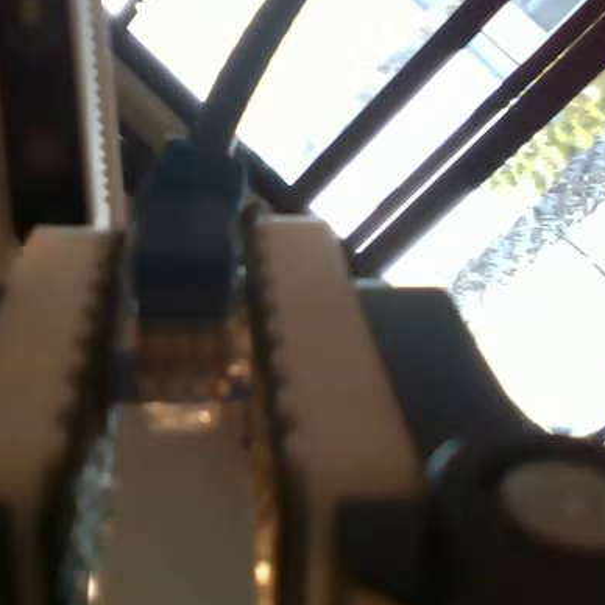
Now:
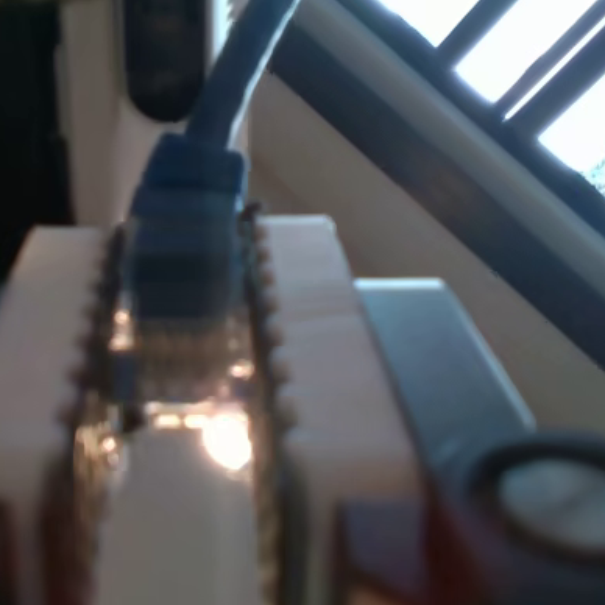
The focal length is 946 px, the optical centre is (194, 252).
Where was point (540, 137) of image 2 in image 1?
[392, 269]
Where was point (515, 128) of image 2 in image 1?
[369, 259]
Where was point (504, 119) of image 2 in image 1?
[356, 253]
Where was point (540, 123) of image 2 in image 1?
[392, 256]
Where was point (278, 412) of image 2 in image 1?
on the gripper
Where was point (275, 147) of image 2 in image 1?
hidden
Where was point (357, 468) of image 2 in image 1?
on the gripper
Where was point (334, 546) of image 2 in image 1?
on the gripper
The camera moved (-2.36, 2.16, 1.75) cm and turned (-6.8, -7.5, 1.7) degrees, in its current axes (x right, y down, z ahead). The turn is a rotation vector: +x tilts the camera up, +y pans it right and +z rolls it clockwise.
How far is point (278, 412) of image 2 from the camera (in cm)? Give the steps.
Same point in image 1: it moves with the camera, so can't triangulate
Depth ≈ 7.4 cm
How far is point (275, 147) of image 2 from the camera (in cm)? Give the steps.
Same point in image 1: hidden, so can't triangulate
Depth ≈ 261.8 cm
